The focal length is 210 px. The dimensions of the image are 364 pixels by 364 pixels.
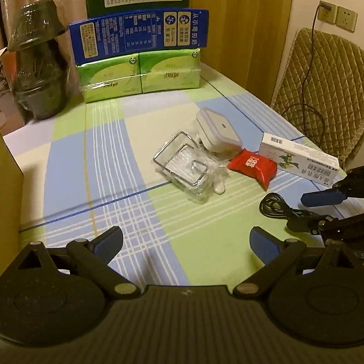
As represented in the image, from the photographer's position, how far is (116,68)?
365 millimetres

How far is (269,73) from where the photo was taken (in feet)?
2.63

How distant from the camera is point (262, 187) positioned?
265mm

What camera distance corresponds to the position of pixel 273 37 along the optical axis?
2.153ft

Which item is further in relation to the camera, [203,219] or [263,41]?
[263,41]

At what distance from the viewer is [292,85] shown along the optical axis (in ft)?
2.28

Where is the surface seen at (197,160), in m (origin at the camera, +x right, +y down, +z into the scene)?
(0.019, -0.027, 0.252)

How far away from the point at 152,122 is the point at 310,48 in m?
0.69

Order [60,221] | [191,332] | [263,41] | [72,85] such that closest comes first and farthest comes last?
[191,332]
[60,221]
[72,85]
[263,41]

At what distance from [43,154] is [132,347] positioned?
0.36 m

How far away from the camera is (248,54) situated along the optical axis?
0.68 metres

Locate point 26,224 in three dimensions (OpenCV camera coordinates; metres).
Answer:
(-0.209, 0.058, 0.218)

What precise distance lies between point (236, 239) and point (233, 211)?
0.122 ft

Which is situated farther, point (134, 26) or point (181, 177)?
point (134, 26)

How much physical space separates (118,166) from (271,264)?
254 millimetres

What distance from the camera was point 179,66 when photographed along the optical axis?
0.40 meters

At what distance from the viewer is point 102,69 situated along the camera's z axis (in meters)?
0.36
